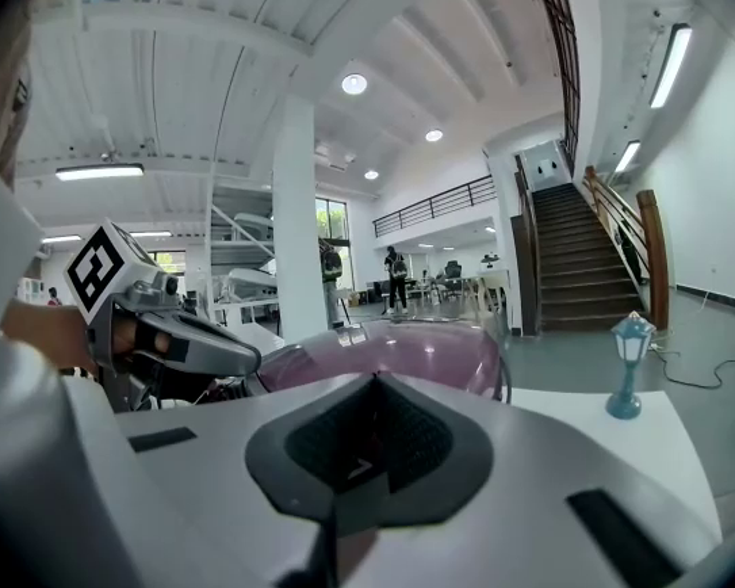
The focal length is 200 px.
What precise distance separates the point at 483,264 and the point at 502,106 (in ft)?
17.28

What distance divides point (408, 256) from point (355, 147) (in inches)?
185.78

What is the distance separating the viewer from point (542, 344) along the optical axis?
1.60 meters

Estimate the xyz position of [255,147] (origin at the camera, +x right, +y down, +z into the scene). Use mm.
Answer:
(-1469, -1830, 2059)

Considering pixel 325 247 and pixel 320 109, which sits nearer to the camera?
pixel 325 247

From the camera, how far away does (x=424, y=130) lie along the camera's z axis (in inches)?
235.13

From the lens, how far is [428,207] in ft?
22.30

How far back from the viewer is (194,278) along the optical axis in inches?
180.31

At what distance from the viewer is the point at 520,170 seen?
435.2 centimetres

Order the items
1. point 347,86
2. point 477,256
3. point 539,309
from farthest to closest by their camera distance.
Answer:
1. point 477,256
2. point 347,86
3. point 539,309

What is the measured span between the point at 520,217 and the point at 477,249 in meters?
5.87

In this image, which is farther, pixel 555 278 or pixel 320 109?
pixel 320 109

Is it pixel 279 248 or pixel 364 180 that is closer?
pixel 279 248

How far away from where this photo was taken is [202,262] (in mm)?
4735

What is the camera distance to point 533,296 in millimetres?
1801

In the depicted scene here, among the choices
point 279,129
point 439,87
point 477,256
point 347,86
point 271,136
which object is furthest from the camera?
point 477,256

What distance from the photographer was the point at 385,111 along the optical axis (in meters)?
4.90

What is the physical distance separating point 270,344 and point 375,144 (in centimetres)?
761.5

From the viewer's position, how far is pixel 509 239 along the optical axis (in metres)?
1.86

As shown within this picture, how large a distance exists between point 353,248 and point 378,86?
547.9 centimetres

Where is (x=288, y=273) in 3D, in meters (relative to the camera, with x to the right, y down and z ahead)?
(-0.518, -0.133, 1.305)

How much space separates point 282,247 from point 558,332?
9.068 ft

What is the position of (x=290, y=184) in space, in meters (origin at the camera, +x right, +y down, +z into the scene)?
(-0.553, -0.754, 1.279)
